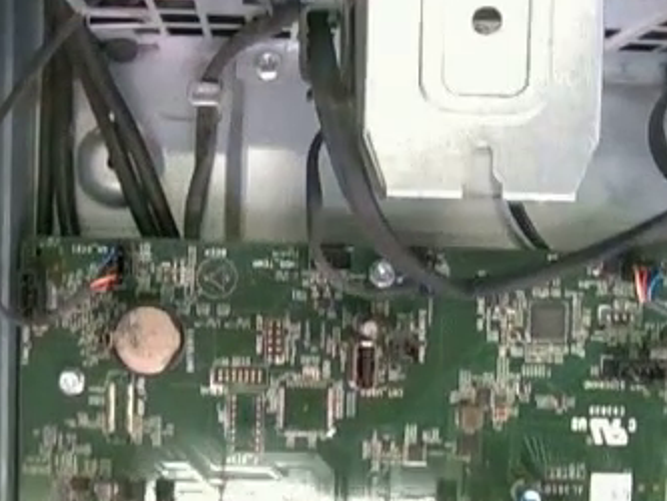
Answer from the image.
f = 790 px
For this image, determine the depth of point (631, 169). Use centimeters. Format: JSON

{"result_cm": 26.8}

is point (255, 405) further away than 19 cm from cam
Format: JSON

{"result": true}

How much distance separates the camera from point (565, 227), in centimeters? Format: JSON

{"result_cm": 26.4}

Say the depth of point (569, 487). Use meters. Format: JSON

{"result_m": 0.253}

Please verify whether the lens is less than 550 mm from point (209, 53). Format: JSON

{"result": true}

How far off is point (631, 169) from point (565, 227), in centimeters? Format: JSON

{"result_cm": 2.9}

